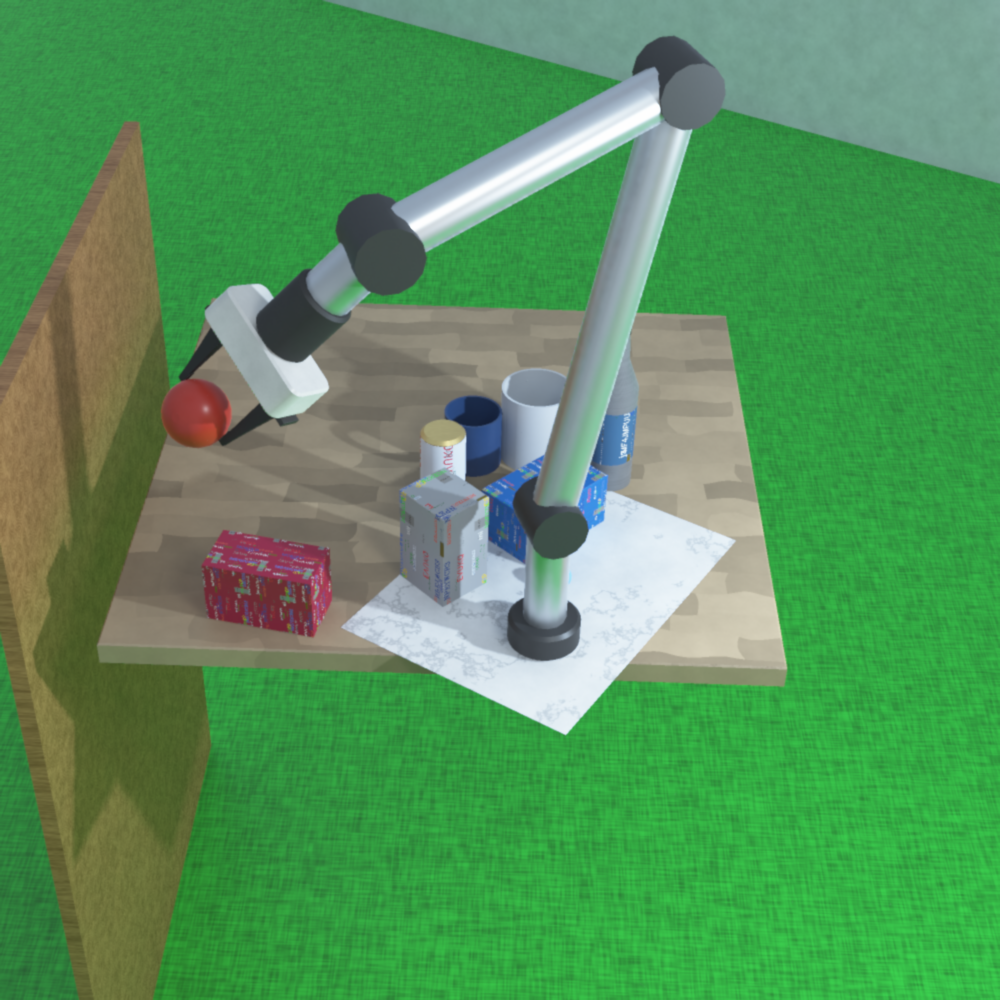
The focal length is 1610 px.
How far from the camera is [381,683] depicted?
309.4cm

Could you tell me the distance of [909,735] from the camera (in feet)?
9.90

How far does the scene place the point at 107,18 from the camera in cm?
582.1

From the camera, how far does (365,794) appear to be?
2.87m

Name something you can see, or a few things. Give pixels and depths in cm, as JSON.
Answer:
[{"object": "box", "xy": [267, 583], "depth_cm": 175.2}]

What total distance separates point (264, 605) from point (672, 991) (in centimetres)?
115.2

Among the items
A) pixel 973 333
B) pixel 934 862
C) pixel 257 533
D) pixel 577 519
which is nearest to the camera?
pixel 577 519

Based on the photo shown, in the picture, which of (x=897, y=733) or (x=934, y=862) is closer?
(x=934, y=862)

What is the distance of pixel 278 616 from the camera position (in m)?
1.78

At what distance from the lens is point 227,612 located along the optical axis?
179.2cm

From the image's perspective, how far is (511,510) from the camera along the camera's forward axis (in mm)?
1870

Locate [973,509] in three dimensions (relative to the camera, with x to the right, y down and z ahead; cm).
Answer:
(105.6, 2.1, 359.0)

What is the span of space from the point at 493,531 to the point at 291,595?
280 mm

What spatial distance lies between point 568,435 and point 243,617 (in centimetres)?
44.3

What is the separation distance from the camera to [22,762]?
2905 millimetres

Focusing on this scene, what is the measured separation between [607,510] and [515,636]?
0.947 feet

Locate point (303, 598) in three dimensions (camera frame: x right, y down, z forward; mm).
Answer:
(-214, 107, 1752)

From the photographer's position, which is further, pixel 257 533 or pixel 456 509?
pixel 257 533
